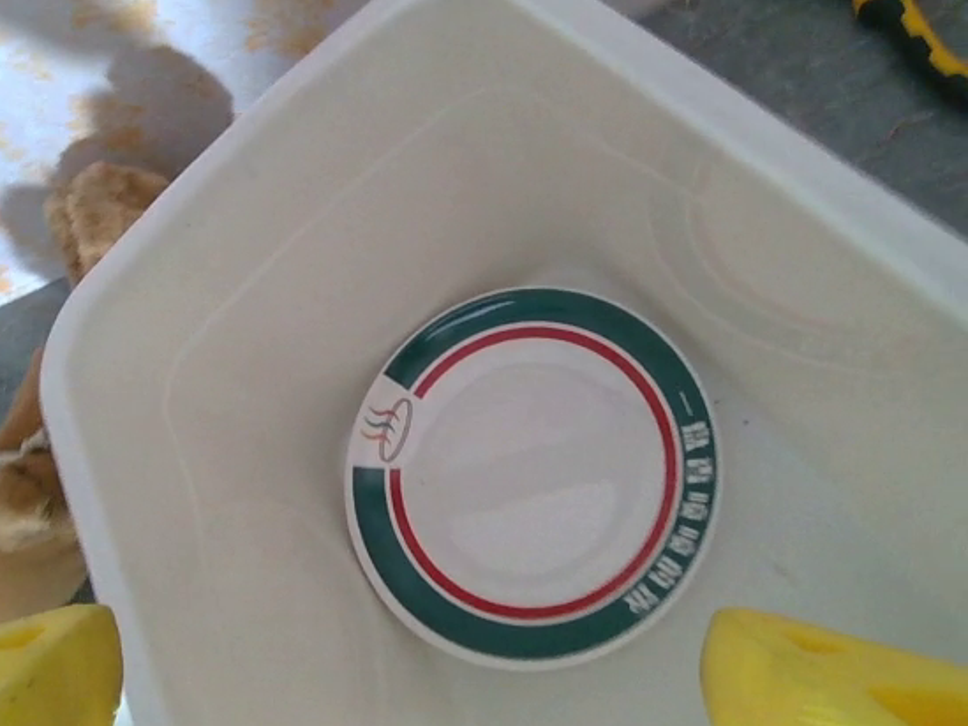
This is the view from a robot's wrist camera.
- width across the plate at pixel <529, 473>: 18 centimeters.
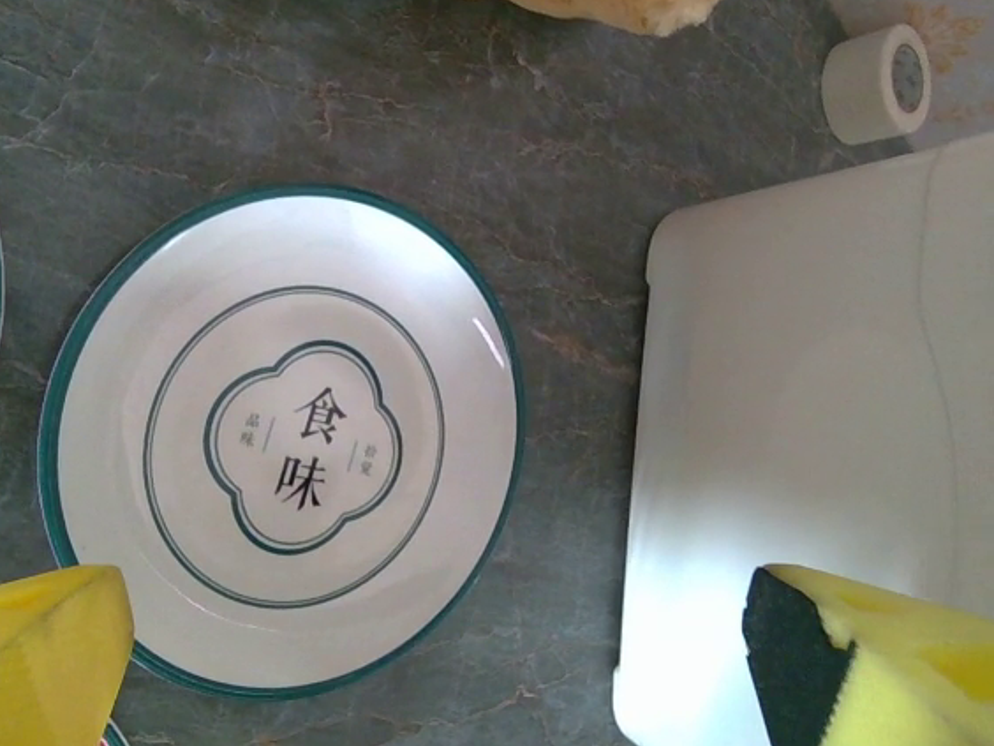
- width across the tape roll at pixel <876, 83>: 7 centimeters.
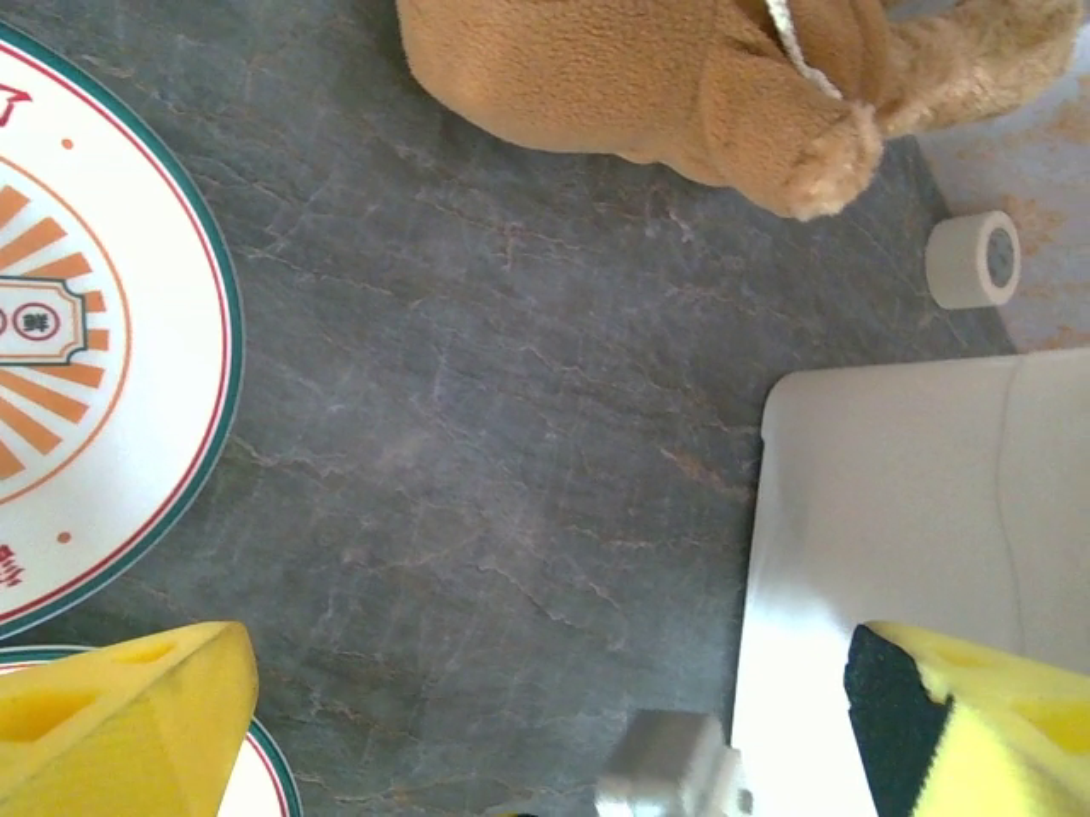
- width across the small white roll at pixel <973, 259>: 7 centimeters.
